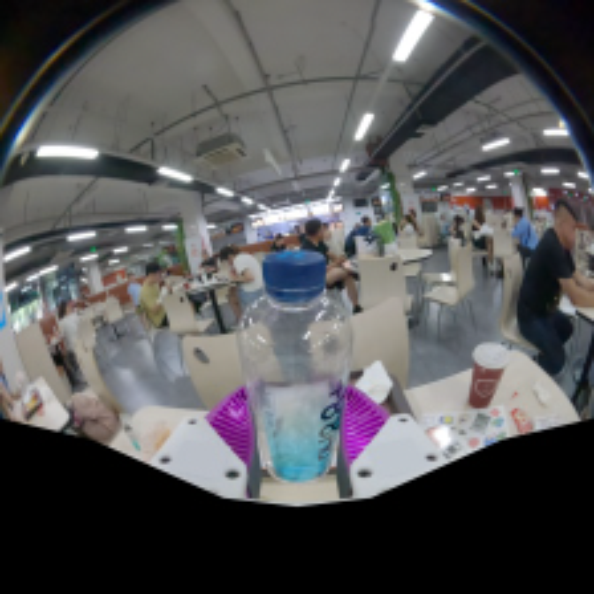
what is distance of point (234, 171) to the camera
218.2in.
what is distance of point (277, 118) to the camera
125.5in.
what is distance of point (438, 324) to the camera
86.5in.
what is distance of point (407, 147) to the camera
192.1in.
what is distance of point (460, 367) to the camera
58.4in.
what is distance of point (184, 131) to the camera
118.5in.
